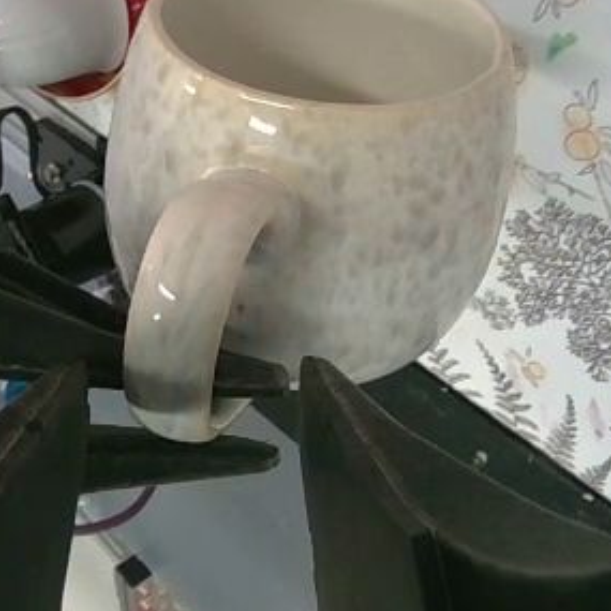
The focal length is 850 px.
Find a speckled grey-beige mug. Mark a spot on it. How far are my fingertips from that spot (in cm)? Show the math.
Where the fingertips would meet: pixel (190, 371), depth ≈ 14.9 cm
Speckled grey-beige mug: pixel (326, 168), depth ≈ 15.5 cm
Forward = object depth - fingertip depth = 15.5 - 14.9 = 0.6 cm
Right of the fingertips ≈ 2.5 cm
Down from the fingertips ≈ -3.6 cm
Distance = √(forward² + right² + down²) = √(0.6² + 2.5² + (-3.6)²) = 4.4 cm
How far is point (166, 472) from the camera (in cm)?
15.9
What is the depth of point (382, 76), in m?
0.212
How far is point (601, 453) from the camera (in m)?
0.334
